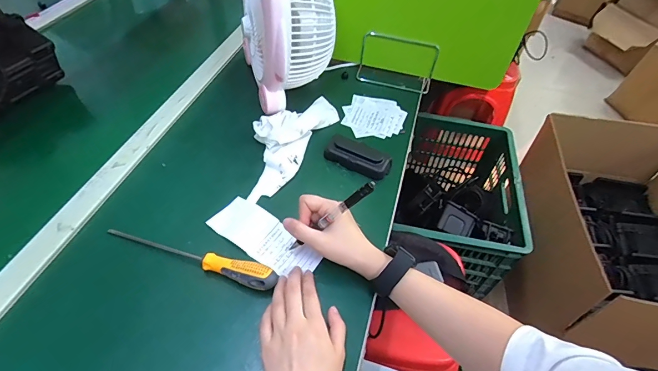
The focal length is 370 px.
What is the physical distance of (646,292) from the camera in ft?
3.24

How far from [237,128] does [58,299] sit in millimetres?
349

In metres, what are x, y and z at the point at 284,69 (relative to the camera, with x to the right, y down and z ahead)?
(-0.068, -0.177, 0.566)

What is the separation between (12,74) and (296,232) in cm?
54.9

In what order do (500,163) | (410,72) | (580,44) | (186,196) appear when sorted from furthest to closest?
1. (580,44)
2. (500,163)
3. (410,72)
4. (186,196)

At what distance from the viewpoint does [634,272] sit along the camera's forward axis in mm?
1010

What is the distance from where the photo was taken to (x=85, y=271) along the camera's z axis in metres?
0.47

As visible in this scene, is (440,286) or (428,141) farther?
(428,141)

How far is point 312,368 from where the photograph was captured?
14.89 inches

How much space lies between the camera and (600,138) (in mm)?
1063

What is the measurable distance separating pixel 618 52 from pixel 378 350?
5.972 feet

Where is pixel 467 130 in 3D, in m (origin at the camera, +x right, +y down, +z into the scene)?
(0.427, -0.169, 1.150)

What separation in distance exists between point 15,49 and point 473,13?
0.90 meters

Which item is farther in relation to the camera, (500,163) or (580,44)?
(580,44)

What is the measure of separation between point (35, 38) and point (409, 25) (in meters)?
0.85

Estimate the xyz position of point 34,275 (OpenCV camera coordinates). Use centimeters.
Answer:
(-35.9, 11.0, 45.4)

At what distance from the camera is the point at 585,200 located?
1114mm

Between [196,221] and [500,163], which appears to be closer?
[196,221]

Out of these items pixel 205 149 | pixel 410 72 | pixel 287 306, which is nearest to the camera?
pixel 287 306

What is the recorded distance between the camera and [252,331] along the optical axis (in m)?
0.43

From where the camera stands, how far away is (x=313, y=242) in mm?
451

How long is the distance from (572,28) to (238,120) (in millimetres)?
2055

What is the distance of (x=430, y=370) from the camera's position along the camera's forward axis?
0.67 metres
